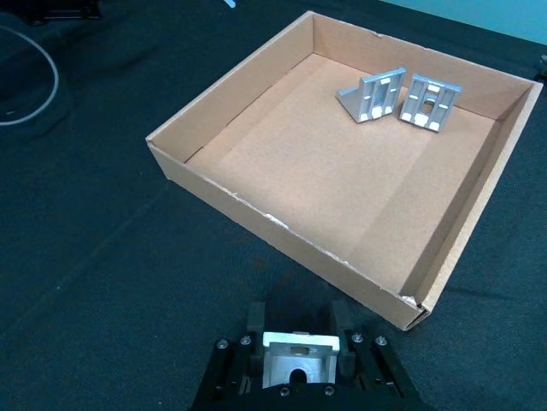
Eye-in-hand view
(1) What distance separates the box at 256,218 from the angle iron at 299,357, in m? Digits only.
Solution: 0.081
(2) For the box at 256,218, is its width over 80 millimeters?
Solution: Yep
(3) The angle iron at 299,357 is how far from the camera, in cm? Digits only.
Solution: 15.8
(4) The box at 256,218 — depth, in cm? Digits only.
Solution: 20.4
